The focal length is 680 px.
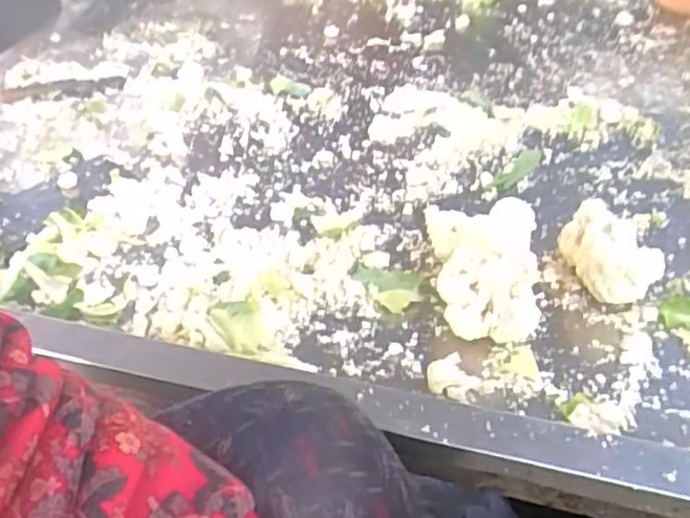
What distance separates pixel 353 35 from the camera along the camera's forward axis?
1.074 meters

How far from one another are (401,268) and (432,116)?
288 mm

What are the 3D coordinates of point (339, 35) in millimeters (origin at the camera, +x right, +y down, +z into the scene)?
(-9, -347, 1056)

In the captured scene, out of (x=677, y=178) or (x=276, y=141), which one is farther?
(x=276, y=141)

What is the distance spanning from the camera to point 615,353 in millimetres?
518

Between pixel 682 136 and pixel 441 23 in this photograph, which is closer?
pixel 682 136

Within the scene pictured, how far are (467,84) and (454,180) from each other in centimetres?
24.7

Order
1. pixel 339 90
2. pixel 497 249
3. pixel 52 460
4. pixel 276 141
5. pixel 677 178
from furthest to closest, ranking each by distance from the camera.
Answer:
pixel 339 90 > pixel 276 141 > pixel 677 178 > pixel 497 249 > pixel 52 460

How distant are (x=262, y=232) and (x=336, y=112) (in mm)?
268

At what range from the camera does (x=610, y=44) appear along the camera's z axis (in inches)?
39.35

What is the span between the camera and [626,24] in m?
1.051

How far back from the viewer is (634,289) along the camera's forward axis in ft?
1.794

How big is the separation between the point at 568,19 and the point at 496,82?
0.888 feet

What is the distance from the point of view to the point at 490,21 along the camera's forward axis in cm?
111.5

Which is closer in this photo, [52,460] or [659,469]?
[52,460]

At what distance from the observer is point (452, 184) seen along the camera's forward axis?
71.6 centimetres

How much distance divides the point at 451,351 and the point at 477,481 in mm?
98

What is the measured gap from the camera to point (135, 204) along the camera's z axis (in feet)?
2.345

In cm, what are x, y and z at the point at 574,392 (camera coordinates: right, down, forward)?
(16.4, 9.6, 48.9)

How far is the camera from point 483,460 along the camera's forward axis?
1.278 feet

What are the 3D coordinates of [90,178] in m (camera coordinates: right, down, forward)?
(-0.279, -0.088, 0.748)

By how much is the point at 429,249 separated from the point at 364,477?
1.065 feet

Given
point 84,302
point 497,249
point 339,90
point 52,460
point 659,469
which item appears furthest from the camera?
point 339,90
